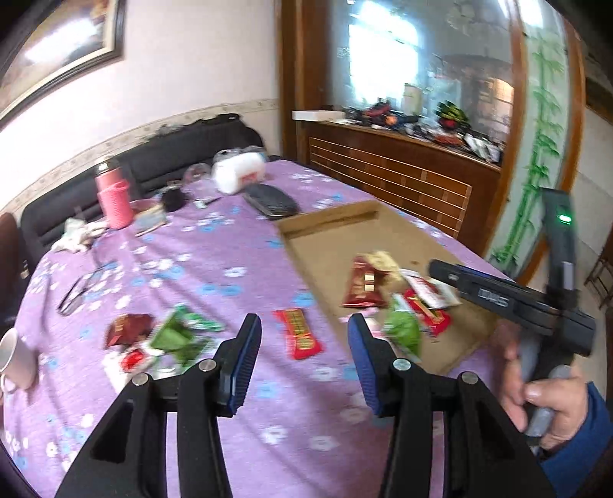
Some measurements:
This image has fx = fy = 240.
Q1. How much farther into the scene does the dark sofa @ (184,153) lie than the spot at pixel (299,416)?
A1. 1.066 metres farther.

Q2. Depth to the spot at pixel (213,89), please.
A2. 1.291 metres.

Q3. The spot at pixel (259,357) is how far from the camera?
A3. Looks like 0.224 metres.

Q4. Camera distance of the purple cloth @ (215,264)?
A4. Close to 0.340 metres.

